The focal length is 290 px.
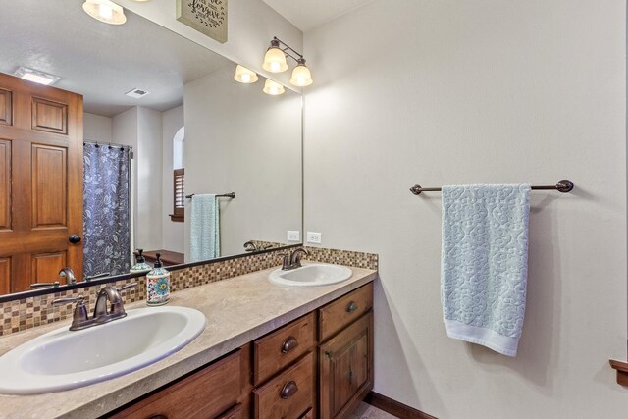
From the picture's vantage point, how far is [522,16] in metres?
1.37

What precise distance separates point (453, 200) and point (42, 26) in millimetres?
1831

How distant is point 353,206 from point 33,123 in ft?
5.07

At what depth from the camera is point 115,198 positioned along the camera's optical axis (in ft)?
4.13

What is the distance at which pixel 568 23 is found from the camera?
50.2 inches

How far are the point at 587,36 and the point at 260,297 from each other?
5.93 feet

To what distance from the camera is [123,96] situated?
4.20 feet

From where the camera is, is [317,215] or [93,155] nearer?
[93,155]

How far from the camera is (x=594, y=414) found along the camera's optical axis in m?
1.24

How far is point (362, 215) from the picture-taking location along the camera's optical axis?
73.3 inches

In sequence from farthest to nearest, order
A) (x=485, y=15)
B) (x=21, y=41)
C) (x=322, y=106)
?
(x=322, y=106) → (x=485, y=15) → (x=21, y=41)

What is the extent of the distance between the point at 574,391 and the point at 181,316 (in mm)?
1683

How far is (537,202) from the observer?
1.33 m

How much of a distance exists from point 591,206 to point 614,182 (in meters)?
0.12

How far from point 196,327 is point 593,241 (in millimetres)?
1609

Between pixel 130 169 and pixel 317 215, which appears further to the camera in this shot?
pixel 317 215

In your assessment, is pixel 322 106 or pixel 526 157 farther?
pixel 322 106

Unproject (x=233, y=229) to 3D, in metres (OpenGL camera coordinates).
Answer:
(-0.50, -0.12, -1.82)

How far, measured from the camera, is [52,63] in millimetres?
1079

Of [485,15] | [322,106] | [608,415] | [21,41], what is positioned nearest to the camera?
[21,41]

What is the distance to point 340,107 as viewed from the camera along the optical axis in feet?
6.43

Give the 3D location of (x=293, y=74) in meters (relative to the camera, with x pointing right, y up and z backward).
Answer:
(-0.13, 0.90, -1.93)

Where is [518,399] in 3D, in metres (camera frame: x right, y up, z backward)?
(0.97, -0.91, -1.39)
